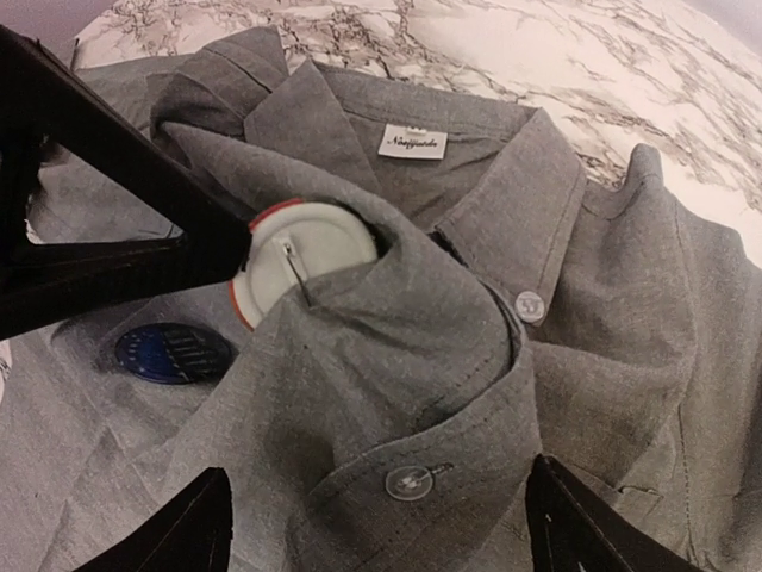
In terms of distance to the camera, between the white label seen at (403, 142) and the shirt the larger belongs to the white label.
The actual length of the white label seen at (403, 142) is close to 0.032 m.
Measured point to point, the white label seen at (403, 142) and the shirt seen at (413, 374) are 0.140 m apart.
